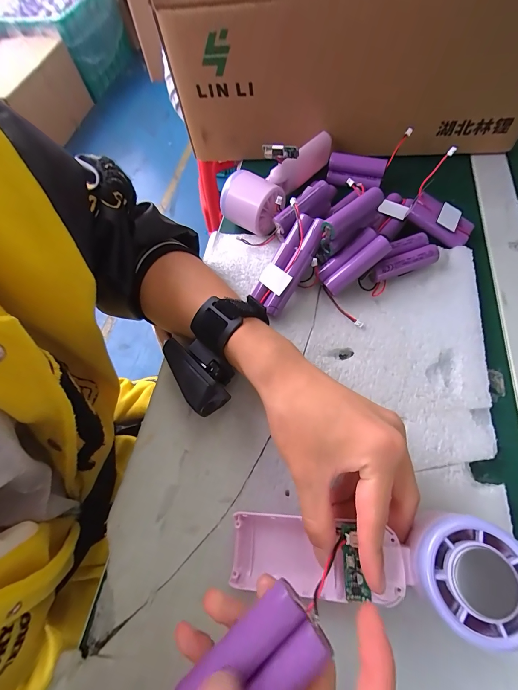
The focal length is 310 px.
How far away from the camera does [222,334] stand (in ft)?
0.74

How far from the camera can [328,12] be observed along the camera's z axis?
0.27m

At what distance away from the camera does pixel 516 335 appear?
277 mm

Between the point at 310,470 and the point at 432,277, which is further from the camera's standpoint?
the point at 432,277

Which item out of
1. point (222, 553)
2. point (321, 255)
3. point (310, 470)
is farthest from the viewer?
point (321, 255)

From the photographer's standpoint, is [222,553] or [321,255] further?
[321,255]

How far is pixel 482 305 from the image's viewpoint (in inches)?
11.21

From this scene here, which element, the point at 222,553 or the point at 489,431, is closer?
the point at 222,553

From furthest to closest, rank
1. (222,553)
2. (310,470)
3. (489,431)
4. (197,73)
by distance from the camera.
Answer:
(197,73)
(489,431)
(222,553)
(310,470)

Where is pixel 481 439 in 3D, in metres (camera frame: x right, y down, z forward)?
(0.169, 0.072, 0.233)

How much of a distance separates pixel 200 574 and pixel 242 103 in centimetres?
47.1

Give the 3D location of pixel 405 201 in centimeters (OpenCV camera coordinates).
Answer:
(16.3, -16.0, 33.9)

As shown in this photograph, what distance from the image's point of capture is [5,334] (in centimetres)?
15.2

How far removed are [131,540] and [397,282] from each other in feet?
1.04

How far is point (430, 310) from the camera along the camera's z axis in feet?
0.94

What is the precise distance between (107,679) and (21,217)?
11.67 inches

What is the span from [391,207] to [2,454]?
1.338 ft

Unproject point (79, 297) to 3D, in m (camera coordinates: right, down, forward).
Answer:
(-0.131, -0.035, 0.224)

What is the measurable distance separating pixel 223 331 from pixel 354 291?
149 millimetres

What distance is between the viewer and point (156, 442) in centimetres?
25.6

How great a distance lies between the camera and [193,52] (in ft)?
1.07

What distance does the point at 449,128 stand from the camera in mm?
363

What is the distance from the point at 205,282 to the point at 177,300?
0.095ft
